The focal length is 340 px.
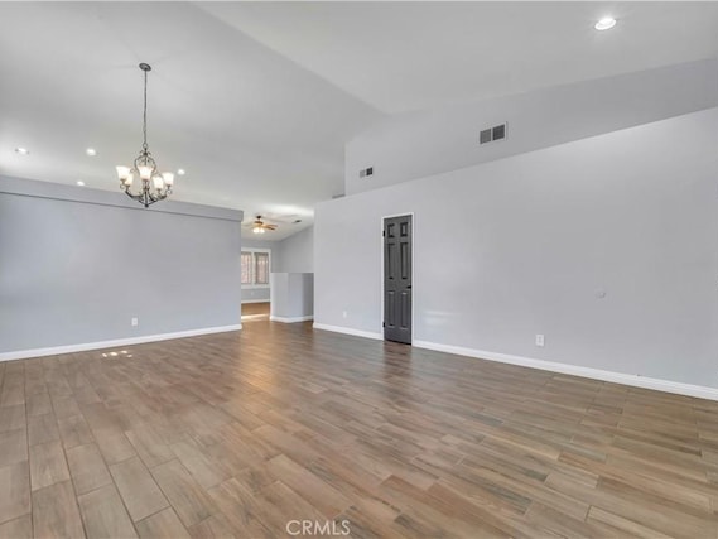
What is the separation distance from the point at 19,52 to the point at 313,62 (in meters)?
3.29

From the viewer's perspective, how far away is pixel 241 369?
400 cm

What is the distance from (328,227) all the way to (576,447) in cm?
522

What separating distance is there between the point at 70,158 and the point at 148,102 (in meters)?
3.35

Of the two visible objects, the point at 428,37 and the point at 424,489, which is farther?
the point at 428,37

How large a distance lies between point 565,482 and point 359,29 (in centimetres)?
386

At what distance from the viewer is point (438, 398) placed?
3.14 m

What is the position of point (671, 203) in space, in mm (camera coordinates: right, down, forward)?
(2960, -623, 3375)

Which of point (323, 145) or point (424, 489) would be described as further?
point (323, 145)

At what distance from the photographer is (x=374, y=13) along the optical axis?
9.75 ft

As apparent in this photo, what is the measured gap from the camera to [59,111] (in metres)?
4.84

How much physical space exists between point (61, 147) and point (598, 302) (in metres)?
8.82

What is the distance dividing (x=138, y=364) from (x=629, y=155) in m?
6.02

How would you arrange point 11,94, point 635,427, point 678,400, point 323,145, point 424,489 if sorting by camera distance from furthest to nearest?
point 323,145
point 11,94
point 678,400
point 635,427
point 424,489

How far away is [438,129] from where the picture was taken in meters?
5.60

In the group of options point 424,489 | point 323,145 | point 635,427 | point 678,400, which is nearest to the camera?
point 424,489

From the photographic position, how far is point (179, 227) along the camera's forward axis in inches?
233

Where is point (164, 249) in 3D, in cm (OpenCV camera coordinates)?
(-341, -35, 572)

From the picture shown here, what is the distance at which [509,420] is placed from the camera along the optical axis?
269 centimetres

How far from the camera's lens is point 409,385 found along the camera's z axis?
11.4 ft

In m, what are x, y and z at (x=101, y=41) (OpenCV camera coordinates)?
(-2.77, -2.45, 3.48)

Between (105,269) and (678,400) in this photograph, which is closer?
(678,400)

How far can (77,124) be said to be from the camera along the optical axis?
5.22 metres
